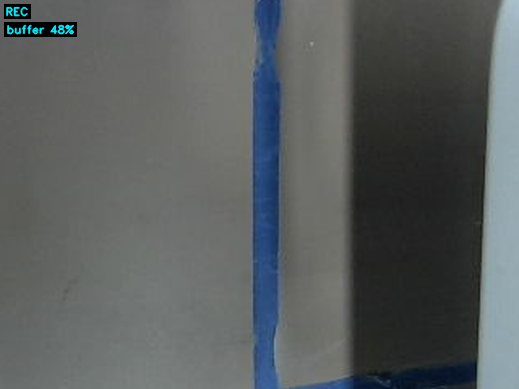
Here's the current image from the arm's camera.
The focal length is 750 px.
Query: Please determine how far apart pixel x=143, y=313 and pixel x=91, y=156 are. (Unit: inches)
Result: 2.2 inches
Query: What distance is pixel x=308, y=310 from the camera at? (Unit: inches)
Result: 11.0 inches
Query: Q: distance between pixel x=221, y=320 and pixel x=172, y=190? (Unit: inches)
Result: 2.0 inches
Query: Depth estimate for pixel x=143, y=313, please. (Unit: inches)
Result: 10.0 inches
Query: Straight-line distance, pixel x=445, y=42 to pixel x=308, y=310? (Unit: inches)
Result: 4.4 inches
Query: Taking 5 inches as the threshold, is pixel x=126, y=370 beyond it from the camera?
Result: Yep
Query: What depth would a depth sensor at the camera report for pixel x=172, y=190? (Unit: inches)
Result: 9.9 inches
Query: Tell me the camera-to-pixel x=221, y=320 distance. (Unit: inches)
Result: 10.5 inches
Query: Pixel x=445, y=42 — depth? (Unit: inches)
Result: 11.2 inches
